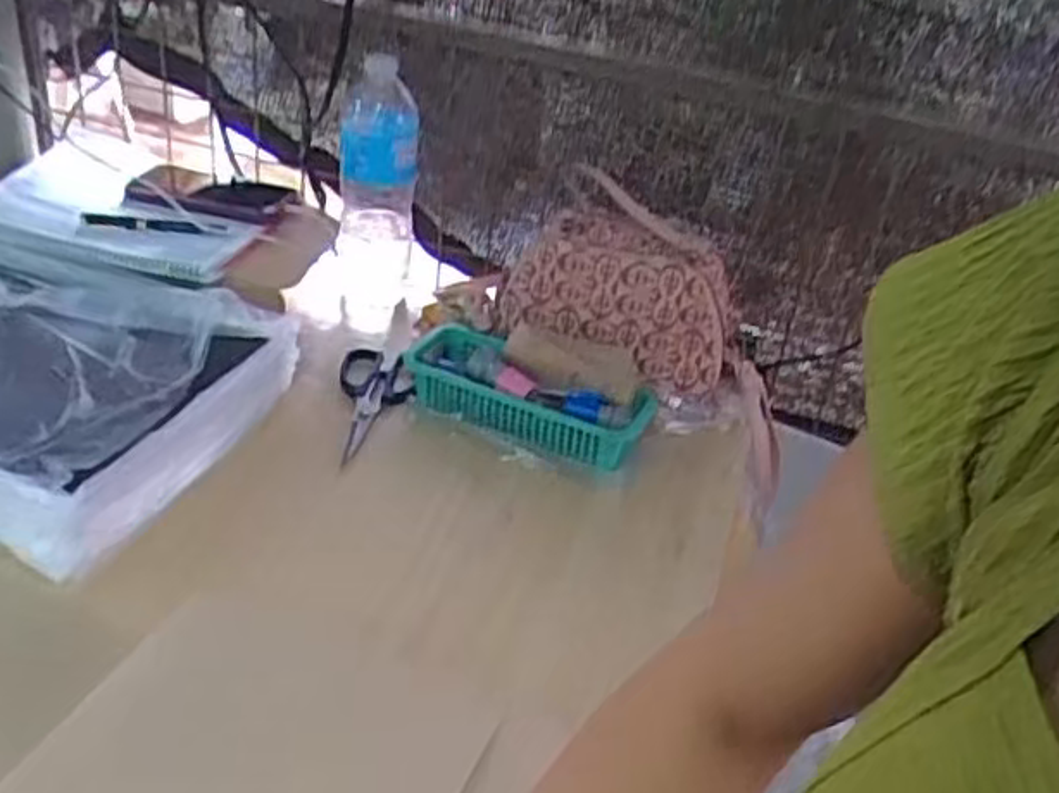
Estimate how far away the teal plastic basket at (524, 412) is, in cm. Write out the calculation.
Endpoints: (406, 353), (639, 442)
Real span ≈ 23.8 cm
Span in the image = √((639 − 406)² + (442 − 353)²) = 249 px
Focal length ≈ 1050 px
Depth = focal length × real span ÷ span in the image = 1050 × 23.8 ÷ 249 = 100.4 cm
